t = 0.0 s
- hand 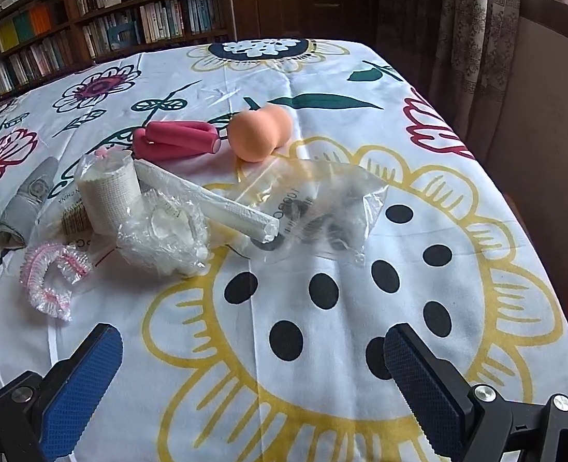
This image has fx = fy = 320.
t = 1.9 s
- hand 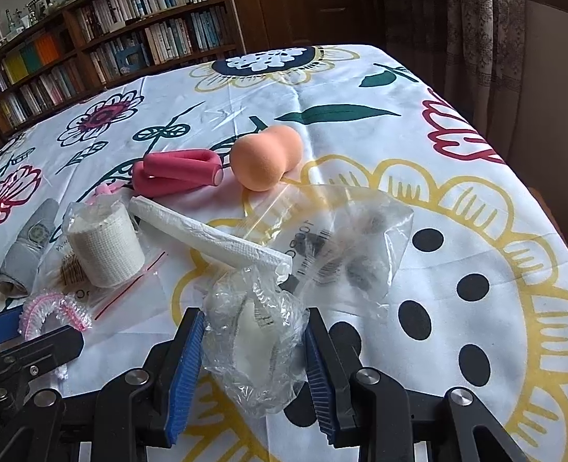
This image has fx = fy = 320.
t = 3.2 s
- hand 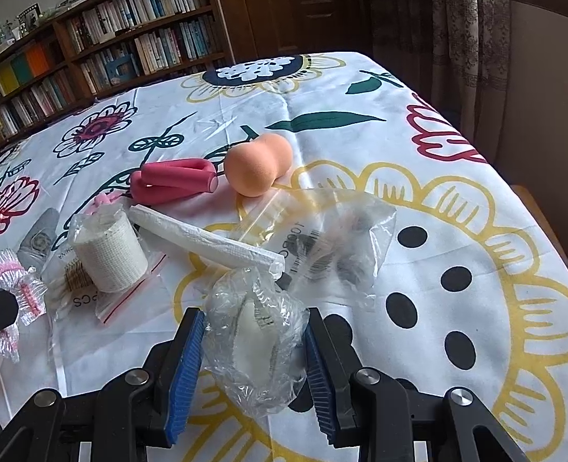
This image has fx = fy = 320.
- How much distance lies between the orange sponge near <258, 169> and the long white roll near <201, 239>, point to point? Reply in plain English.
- A straight line from the orange sponge near <258, 169> to the long white roll near <201, 239> would be 0.061 m long.
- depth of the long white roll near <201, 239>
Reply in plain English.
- The camera sees the long white roll near <201, 239> at a depth of 0.183 m.
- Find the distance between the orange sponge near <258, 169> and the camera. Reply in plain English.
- From the lens, the orange sponge near <258, 169> is about 0.208 m away.
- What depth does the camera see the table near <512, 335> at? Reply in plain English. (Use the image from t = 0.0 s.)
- Measured from the camera, the table near <512, 335> is 0.137 m away.
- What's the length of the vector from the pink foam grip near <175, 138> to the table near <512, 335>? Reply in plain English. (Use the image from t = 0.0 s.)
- The distance of the pink foam grip near <175, 138> from the table near <512, 335> is about 0.262 m.
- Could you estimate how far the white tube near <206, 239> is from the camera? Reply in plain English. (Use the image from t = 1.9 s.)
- The distance from the camera to the white tube near <206, 239> is 0.171 m.
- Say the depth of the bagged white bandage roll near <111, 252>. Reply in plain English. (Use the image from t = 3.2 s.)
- Relative to the camera, the bagged white bandage roll near <111, 252> sits at a depth of 0.156 m.
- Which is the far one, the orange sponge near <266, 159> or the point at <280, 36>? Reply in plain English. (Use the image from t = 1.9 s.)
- Between the orange sponge near <266, 159> and the point at <280, 36>, the one lying at greater depth is the point at <280, 36>.
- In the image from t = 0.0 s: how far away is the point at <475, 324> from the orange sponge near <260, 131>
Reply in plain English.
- In the real scene, the orange sponge near <260, 131> and the point at <475, 324> are separated by 0.184 m, point to point.
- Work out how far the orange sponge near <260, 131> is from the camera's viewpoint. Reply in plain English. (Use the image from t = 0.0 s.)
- From where the picture was taken, the orange sponge near <260, 131> is about 0.216 m away.
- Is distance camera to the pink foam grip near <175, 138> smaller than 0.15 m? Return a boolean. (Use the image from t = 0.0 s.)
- False
